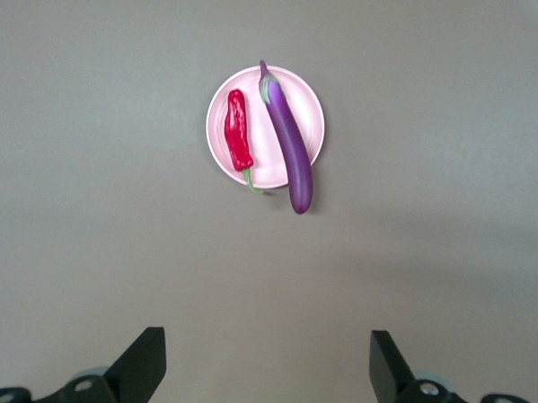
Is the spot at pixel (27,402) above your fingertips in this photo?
no
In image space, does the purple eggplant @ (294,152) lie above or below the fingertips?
above
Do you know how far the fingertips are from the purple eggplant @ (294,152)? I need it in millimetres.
414
